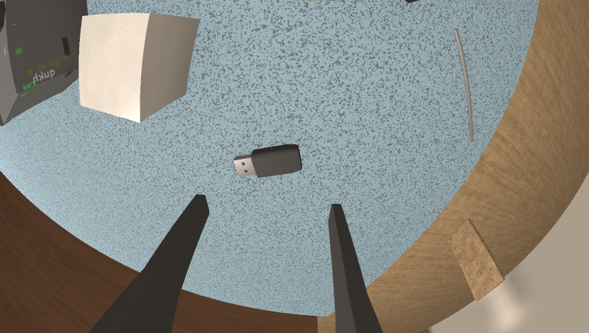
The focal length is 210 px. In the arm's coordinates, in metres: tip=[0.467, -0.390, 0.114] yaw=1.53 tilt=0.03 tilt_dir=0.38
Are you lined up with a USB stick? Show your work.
USB stick: at (269, 161)
Where the gripper would land: (273, 170)
Gap right in the picture ~ -0.001 m
Gap up in the picture ~ 0.012 m
Picture right, in the arm's axes = (cos(yaw), sin(yaw)) = (cos(1.53), sin(1.53)) = (0.041, 0.999)
Picture up, in the arm's axes = (-sin(yaw), cos(yaw)) = (-0.999, 0.041)
Move = gap right * picture right + gap up * picture up = -0.001 * (0.041, 0.999) + 0.012 * (-0.999, 0.041) = (-0.012, -0.001) m
New position = tip + move = (0.467, -0.390) + (-0.012, -0.001) = (0.455, -0.391) m
Length of the move = sqrt((-0.012)**2 + (-0.001)**2) = 0.012 m
Lined up (within 0.02 m)? 0.012 < 0.02, so yes
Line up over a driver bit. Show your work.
Driver bit: at (466, 82)
Where the gripper would land: (273, 170)
Gap right in the picture ~ 0.114 m
Gap up in the picture ~ 0.072 m
Picture right, in the arm's axes = (cos(yaw), sin(yaw)) = (cos(1.53), sin(1.53)) = (0.041, 0.999)
Picture up, in the arm's axes = (-sin(yaw), cos(yaw)) = (-0.999, 0.041)
Move = gap right * picture right + gap up * picture up = 0.114 * (0.041, 0.999) + 0.072 * (-0.999, 0.041) = (-0.067, 0.117) m
New position = tip + move = (0.467, -0.390) + (-0.067, 0.117) = (0.400, -0.273) m
Length of the move = sqrt((-0.067)**2 + 0.117**2) = 0.135 m
Lined up before the move (within 0.02 m)? 0.135 >= 0.02, so no
